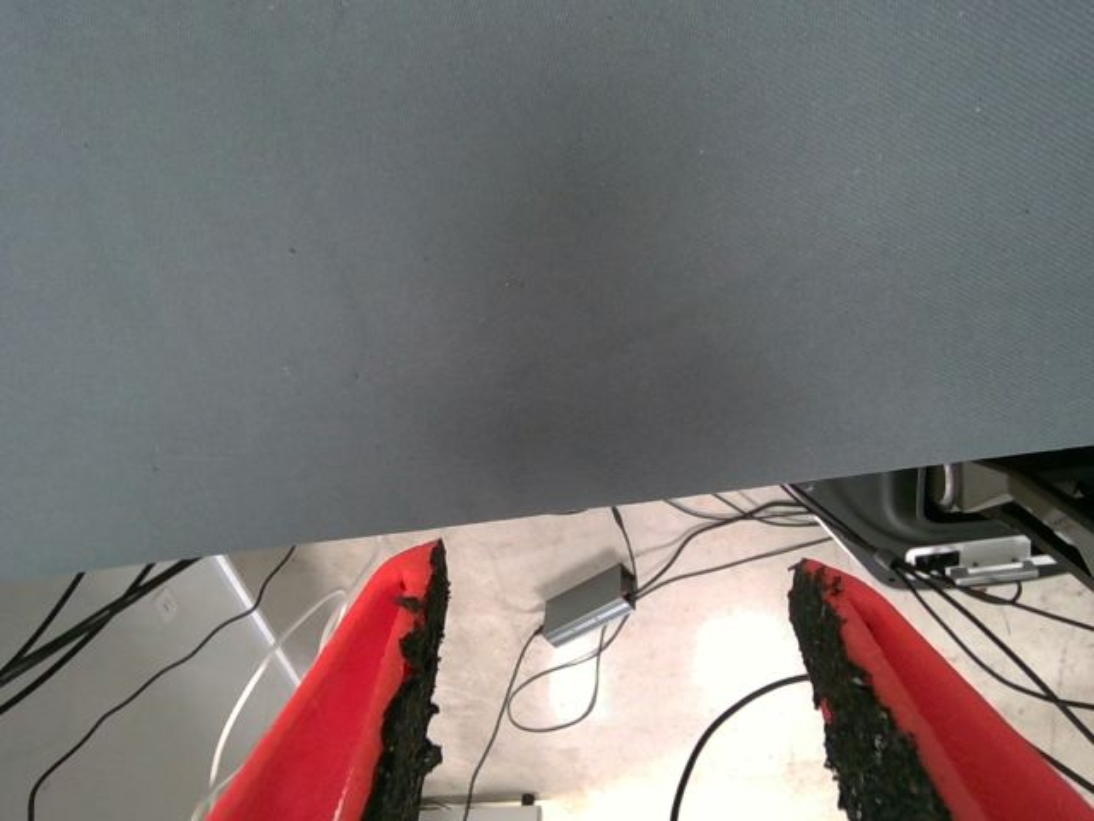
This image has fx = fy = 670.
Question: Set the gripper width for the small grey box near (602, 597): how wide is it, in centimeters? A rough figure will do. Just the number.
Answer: 11

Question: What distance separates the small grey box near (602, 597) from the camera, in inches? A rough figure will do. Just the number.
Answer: 58

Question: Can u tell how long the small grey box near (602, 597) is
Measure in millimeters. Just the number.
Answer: 229

